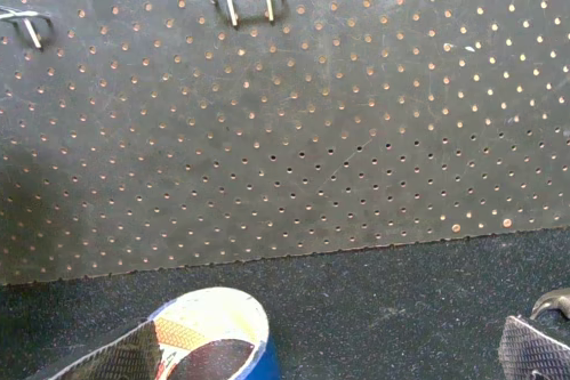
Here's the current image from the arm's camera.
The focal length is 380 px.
- Starting at the middle of the photo, does the path to the hammer at pixel (569, 300) head towards or away from the right border?
- Towards.
- In a vertically flipped version of this photo, is the hammer at pixel (569, 300) on the left or right?
- Right.
